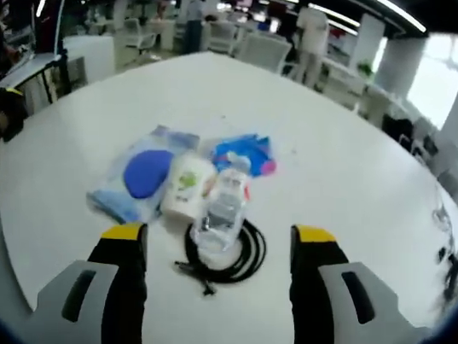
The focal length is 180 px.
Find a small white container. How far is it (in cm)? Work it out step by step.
Pixel: (192, 175)
Endpoints: (167, 180), (208, 191)
Apparent span = √((208 - 167)² + (191 - 180)²) = 42 px
Real span ≈ 5.6 cm
Distance from the camera = focal length · real span / apparent span = 180 · 5.6 / 42 = 24.0 cm
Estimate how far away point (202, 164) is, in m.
0.248
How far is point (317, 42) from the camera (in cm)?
181.9
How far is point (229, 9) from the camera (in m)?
2.775
